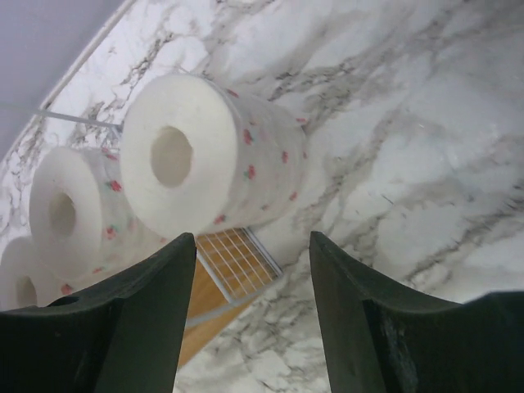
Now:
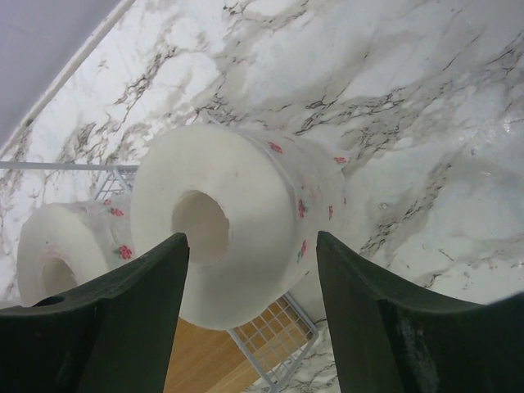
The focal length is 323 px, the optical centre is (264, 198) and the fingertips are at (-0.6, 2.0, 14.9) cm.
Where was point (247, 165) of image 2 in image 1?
[205, 102]
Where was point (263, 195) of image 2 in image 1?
[216, 124]
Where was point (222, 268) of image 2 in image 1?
[185, 186]
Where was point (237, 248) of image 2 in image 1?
[197, 169]
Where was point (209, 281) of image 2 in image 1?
[174, 197]
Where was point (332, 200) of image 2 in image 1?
[288, 147]
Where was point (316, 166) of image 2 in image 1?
[272, 116]
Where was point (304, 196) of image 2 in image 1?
[252, 130]
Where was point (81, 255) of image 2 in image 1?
[80, 187]
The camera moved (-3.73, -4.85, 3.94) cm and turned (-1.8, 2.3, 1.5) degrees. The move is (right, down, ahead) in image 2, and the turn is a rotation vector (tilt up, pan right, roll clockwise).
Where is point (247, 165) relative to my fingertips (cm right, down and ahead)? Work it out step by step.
Same point in image 1: (205, 102)
Lens distortion: small
With the camera's turn undone = (205, 102) rotated by (1.8, -2.3, -1.5) degrees = (188, 92)
Disparity in y = 92 - 165 = -73 px
Pixels from centre = 92 - 198 = -106 px
Depth = (focal length * move down - pixels from centre * move ahead) / disparity = (323 * (-4.85) - (-106) * 3.94) / (-73) = (-1566.55 - (-417.64)) / (-73) = -1148.91 / (-73) = 15.7 cm
Right of the camera = (x - centre x) * depth / focal length = (247 - 264) * 15.7 / 323 = -0.8 cm
Down from the camera = (y - centre y) * depth / focal length = (165 - 198) * 15.7 / 323 = -1.6 cm
From the fingertips = (right, down, depth) - fingertips = (-0.8, -1.6, 15.7) - (-0.6, 2.0, 14.9) = (-0.2, -3.6, 0.8) cm
If I closed now, would that point be between the fingertips? no
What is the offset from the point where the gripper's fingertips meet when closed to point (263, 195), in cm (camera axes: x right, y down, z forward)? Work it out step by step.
Same point in image 1: (216, 124)
Lens distortion: small
With the camera's turn undone = (216, 124) rotated by (1.8, -2.3, -1.5) degrees = (200, 114)
Disparity in y = 114 - 195 = -81 px
Pixels from centre = 114 - 198 = -84 px
Depth = (focal length * move down - pixels from centre * move ahead) / disparity = (323 * (-4.85) - (-84) * 3.94) / (-81) = (-1566.55 - (-330.96)) / (-81) = -1235.59 / (-81) = 15.3 cm
Right of the camera = (x - centre x) * depth / focal length = (263 - 264) * 15.3 / 323 = 0.0 cm
Down from the camera = (y - centre y) * depth / focal length = (195 - 198) * 15.3 / 323 = -0.1 cm
From the fingertips = (right, down, depth) - fingertips = (0.0, -0.1, 15.3) - (-0.6, 2.0, 14.9) = (0.6, -2.1, 0.4) cm
If I closed now, would that point be between the fingertips? no
